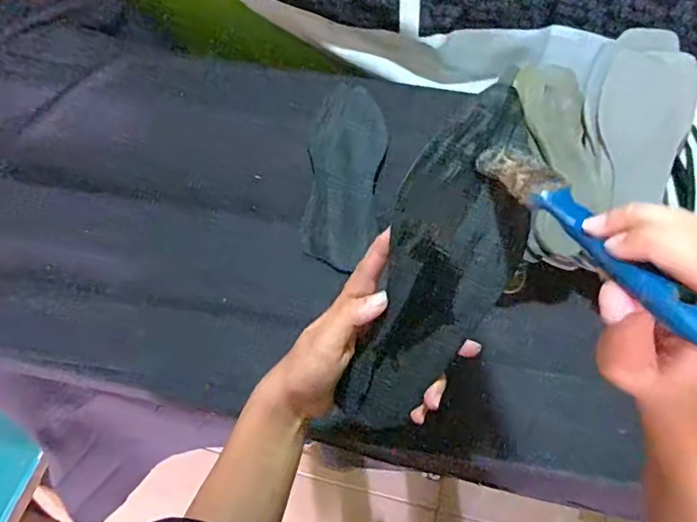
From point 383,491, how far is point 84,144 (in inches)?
40.08

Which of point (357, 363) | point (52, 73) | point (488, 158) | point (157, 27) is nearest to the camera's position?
point (488, 158)

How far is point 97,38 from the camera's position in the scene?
0.806 metres

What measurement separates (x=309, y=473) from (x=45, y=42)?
1026mm

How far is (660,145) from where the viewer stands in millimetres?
531

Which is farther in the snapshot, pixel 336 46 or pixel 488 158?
pixel 336 46

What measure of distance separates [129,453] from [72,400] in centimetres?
20.5

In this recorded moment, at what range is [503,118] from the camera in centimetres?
30.1

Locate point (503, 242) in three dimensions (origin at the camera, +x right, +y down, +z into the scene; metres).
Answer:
(0.092, -0.011, 0.306)

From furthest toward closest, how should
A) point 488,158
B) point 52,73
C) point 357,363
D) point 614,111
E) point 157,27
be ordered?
point 157,27 > point 52,73 > point 614,111 > point 357,363 > point 488,158

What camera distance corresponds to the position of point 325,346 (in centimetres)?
33.5

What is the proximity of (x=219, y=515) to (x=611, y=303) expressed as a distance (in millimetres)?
320

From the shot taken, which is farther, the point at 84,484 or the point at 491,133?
the point at 84,484

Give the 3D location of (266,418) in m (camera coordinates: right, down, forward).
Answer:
(-0.056, 0.112, 0.372)

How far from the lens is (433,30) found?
32.48 inches

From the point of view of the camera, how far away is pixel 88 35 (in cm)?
80.6

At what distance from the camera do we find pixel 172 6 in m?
0.860

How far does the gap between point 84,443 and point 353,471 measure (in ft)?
2.166

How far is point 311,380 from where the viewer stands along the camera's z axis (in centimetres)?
34.6

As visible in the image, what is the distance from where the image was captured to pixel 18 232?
0.737 m

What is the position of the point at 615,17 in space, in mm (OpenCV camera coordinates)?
(410, -372, 785)

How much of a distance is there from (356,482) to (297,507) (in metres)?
0.153

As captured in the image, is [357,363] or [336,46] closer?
[357,363]
